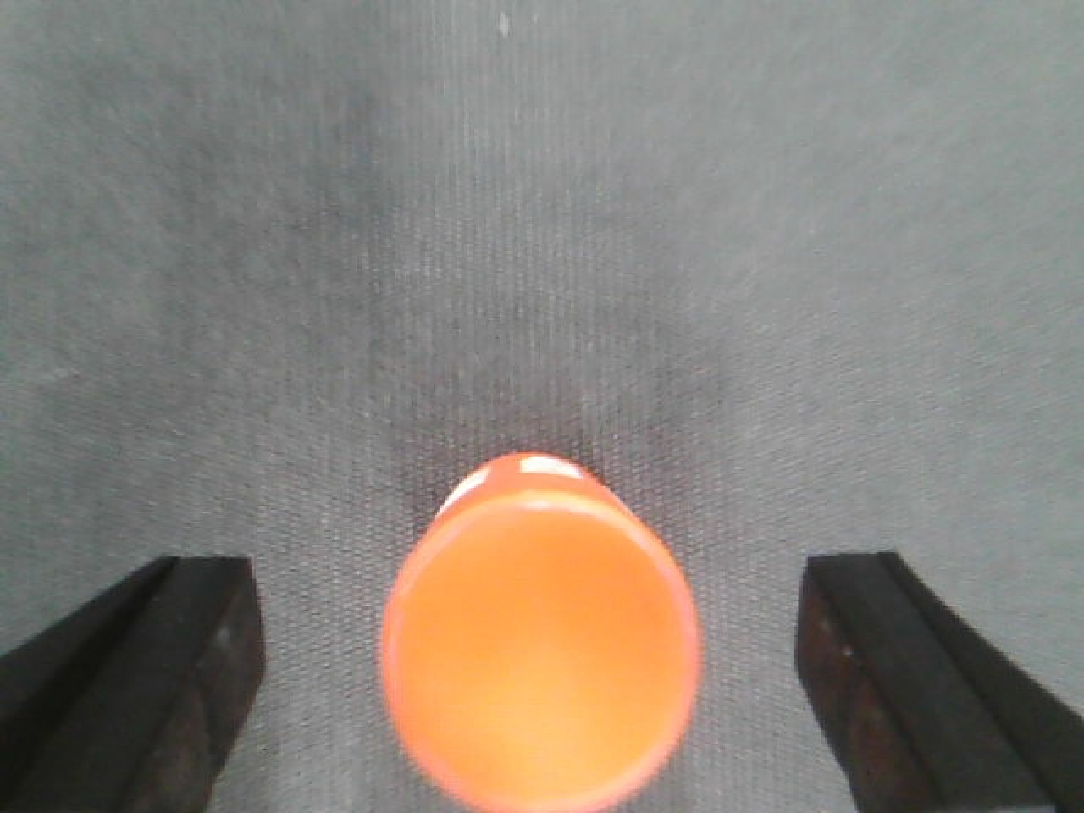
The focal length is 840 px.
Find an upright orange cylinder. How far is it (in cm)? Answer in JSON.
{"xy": [542, 669], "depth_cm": 11.8}
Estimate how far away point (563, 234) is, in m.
0.196
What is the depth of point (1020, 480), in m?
0.194
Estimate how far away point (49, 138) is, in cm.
19.7
